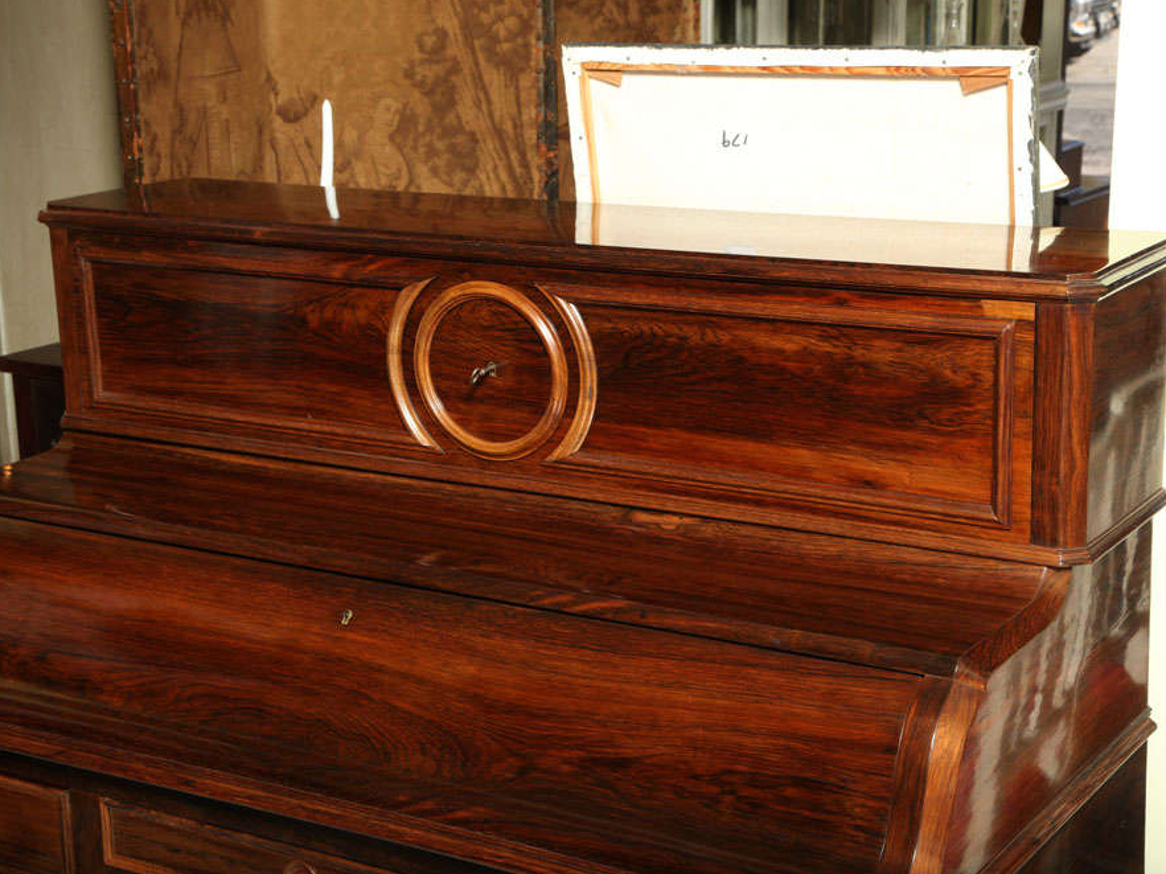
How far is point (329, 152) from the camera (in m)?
2.486
